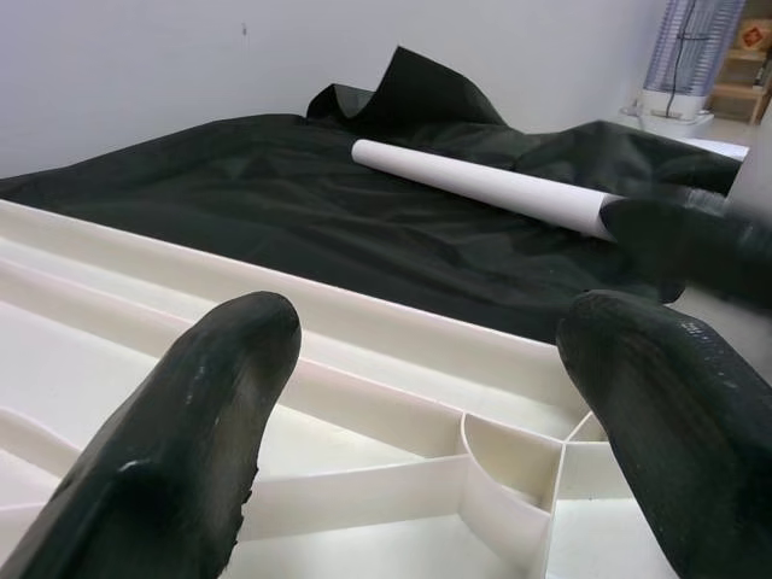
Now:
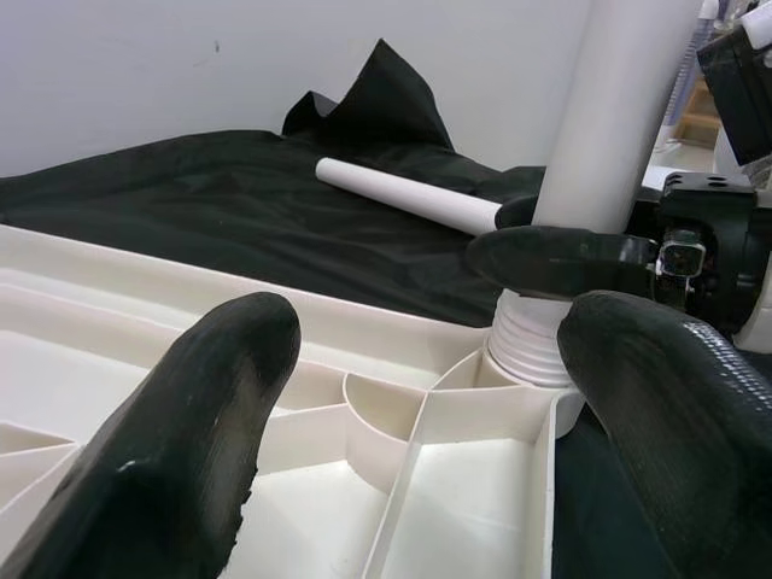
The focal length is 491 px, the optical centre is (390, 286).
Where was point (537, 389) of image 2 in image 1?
hidden
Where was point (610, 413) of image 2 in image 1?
on the gripper
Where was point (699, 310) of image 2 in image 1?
out of view
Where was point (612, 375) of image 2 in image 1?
on the gripper
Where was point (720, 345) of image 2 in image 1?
on the gripper
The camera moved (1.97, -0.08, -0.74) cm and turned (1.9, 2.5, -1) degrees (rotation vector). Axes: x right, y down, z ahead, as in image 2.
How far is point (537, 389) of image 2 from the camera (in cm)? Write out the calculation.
Same point in image 1: hidden, so can't triangulate
Depth by eye ≈ 22.5 cm
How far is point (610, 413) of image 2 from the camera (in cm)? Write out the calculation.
Same point in image 1: it moves with the camera, so can't triangulate
Depth by eye ≈ 8.4 cm
